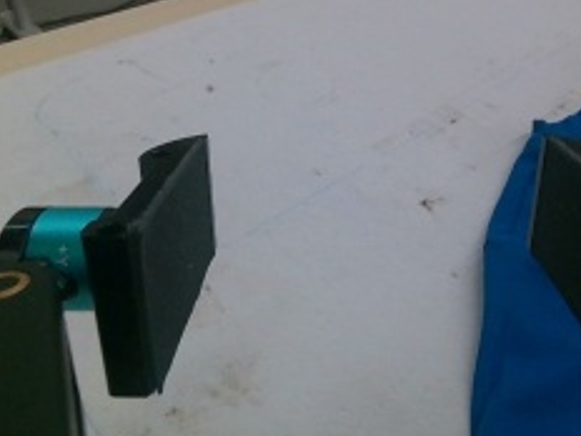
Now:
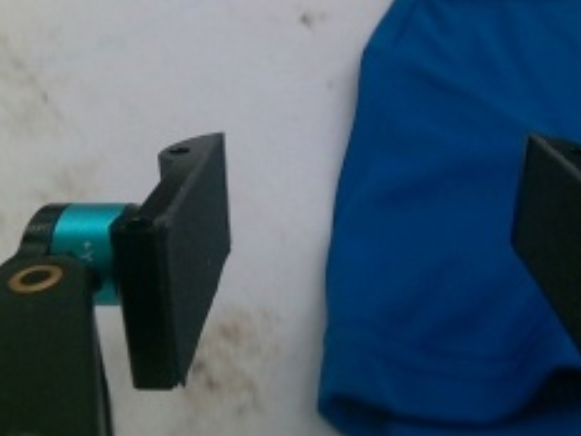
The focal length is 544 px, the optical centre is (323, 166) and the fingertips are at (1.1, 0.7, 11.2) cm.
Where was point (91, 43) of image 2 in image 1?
[240, 233]
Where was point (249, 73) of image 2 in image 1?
[380, 263]
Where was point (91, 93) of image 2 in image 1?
[245, 285]
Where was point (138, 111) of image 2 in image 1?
[289, 304]
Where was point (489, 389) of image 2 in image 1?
out of view
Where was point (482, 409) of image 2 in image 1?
out of view
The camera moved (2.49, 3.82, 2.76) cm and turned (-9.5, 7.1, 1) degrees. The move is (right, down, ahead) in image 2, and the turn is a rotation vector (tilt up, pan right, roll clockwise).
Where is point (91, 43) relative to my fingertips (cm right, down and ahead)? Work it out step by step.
In image 1: (240, 233)
Lens distortion: small
Without the rotation = (240, 233) rotated by (9.5, -7.1, -1) degrees = (170, 145)
Shift in y = 145 - 43 = 102 px
Pixels from centre = 145 - 166 = -21 px
Depth = (focal length * move down - pixels from centre * move ahead) / shift = (544 * 3.82 - (-21) * 2.76) / 102 = (2078.08 - (-57.96)) / 102 = 2136.04 / 102 = 20.9 cm
Right of the camera = (x - centre x) * depth / focal length = (91 - 323) * 20.9 / 544 = -8.9 cm
Down from the camera = (y - centre y) * depth / focal length = (43 - 166) * 20.9 / 544 = -4.7 cm
Offset = (right, down, depth) - fingertips = (-8.9, -4.7, 20.9) - (1.1, 0.7, 11.2) = (-10.0, -5.4, 9.7) cm
Between the fingers? no
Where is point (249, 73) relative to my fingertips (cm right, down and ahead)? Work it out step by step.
In image 1: (380, 263)
Lens distortion: small
Without the rotation = (380, 263) rotated by (9.5, -7.1, -1) degrees = (313, 171)
Shift in y = 171 - 73 = 98 px
Pixels from centre = 171 - 166 = 5 px
Depth = (focal length * move down - pixels from centre * move ahead) / shift = (544 * 3.82 - 5 * 2.76) / 98 = (2078.08 - 13.8) / 98 = 2064.28 / 98 = 21.1 cm
Right of the camera = (x - centre x) * depth / focal length = (249 - 323) * 21.1 / 544 = -2.9 cm
Down from the camera = (y - centre y) * depth / focal length = (73 - 166) * 21.1 / 544 = -3.6 cm
Offset = (right, down, depth) - fingertips = (-2.9, -3.6, 21.1) - (1.1, 0.7, 11.2) = (-4.0, -4.3, 9.9) cm
Between the fingers? no
